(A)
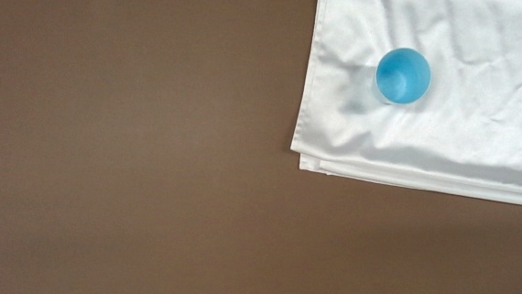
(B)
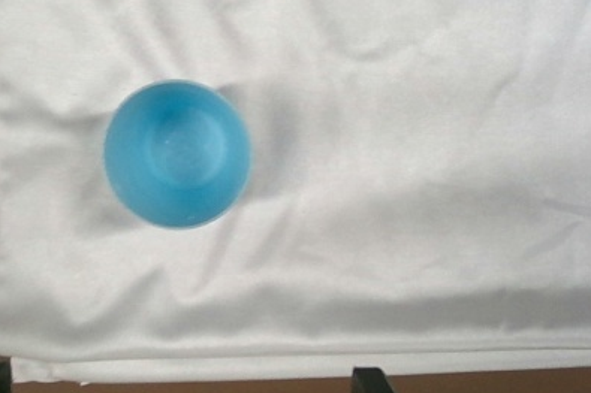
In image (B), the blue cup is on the left.
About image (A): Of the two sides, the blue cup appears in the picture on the right.
